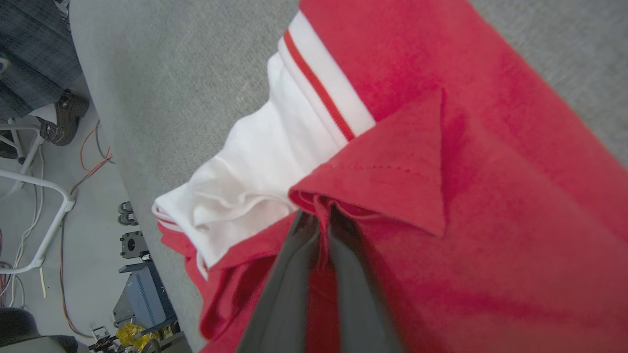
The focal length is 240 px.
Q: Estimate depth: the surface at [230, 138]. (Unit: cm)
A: 13.2 cm
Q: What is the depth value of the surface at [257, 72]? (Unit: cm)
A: 12.7 cm
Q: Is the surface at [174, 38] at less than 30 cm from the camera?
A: yes
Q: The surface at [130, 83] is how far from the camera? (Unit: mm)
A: 185 mm
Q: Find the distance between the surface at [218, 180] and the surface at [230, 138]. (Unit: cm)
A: 2.4 cm
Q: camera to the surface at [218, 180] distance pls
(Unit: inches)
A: 5.1 in
